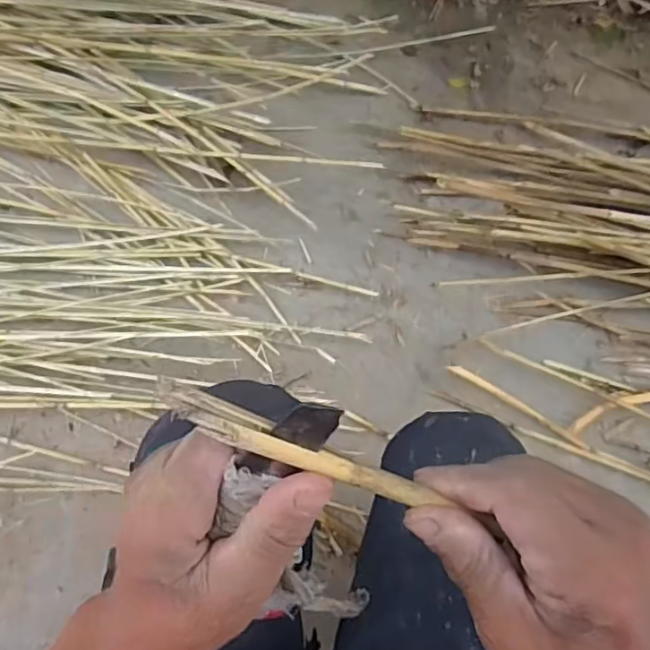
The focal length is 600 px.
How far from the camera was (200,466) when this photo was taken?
234 mm

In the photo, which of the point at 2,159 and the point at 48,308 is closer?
the point at 48,308

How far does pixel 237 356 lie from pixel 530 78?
2.671 feet

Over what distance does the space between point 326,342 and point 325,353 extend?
17mm

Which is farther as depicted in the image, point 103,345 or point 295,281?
point 295,281

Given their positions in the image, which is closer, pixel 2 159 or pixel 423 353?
pixel 423 353

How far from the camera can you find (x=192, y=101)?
103.6 cm

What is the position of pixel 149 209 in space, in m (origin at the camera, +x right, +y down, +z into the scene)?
(-0.294, -0.193, 1.009)

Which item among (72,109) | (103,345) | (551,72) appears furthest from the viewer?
(551,72)

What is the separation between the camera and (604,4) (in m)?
1.27

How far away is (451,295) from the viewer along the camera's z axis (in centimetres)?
97.6

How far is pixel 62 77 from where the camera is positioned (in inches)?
42.40

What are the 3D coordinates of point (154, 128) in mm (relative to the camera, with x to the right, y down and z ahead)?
(-296, -341, 1043)

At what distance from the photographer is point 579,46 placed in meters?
1.25

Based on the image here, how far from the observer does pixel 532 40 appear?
4.077ft

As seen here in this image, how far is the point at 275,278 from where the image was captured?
981mm

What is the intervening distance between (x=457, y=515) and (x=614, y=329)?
836 mm

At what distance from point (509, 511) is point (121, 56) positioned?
112.6cm

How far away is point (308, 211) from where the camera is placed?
3.430 feet

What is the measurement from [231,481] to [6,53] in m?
1.16

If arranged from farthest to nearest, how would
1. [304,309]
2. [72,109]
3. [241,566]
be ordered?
[72,109] → [304,309] → [241,566]

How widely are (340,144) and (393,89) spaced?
0.556 ft

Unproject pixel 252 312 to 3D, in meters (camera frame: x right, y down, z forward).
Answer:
(-0.115, -0.020, 0.957)
